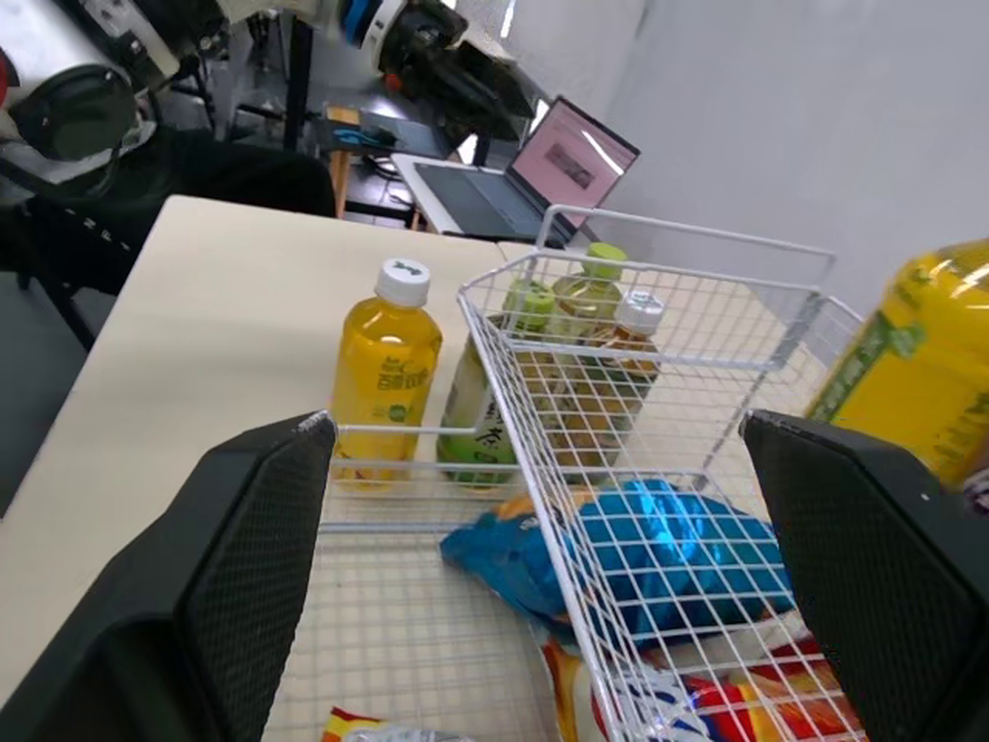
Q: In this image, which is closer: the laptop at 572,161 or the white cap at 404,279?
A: white cap
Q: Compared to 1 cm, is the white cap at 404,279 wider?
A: yes
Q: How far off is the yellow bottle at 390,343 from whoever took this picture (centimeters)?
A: 33.9
